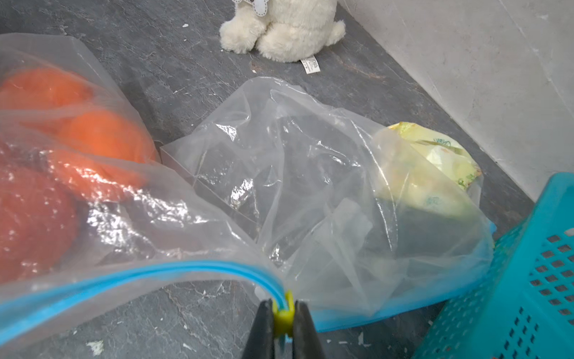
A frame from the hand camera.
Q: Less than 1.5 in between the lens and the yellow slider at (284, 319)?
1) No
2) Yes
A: 1
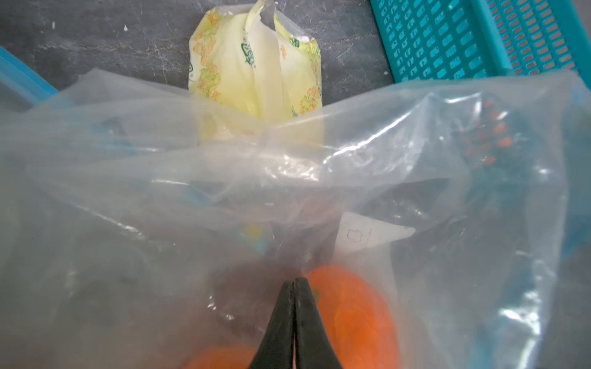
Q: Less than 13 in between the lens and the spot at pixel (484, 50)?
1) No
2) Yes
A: 2
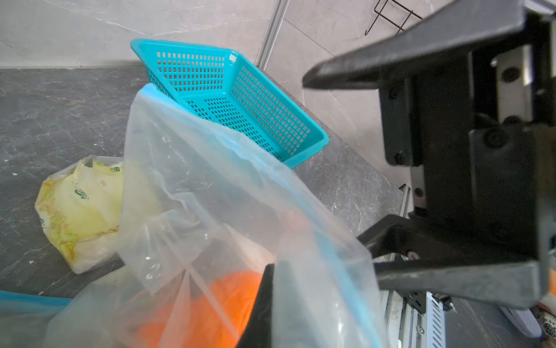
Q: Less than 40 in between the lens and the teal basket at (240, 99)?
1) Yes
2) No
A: 1
